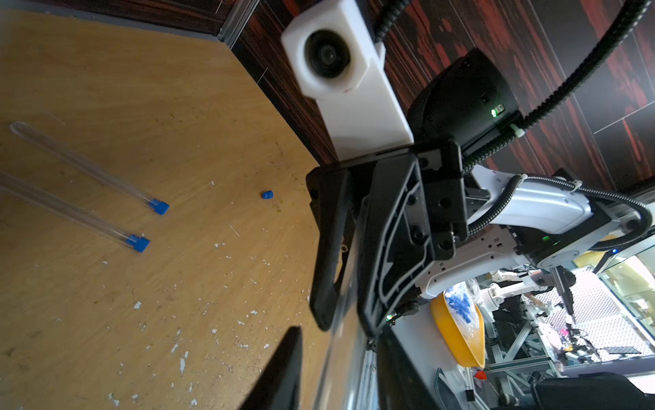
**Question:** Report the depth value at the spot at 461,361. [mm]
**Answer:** 757 millimetres

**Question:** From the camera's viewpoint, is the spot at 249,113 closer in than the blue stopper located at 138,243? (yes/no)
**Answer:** No

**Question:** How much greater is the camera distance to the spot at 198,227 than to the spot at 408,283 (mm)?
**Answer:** 242 millimetres

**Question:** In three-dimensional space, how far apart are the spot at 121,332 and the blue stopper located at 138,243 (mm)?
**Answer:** 93 millimetres

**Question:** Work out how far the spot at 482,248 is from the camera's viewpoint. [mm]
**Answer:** 421 millimetres

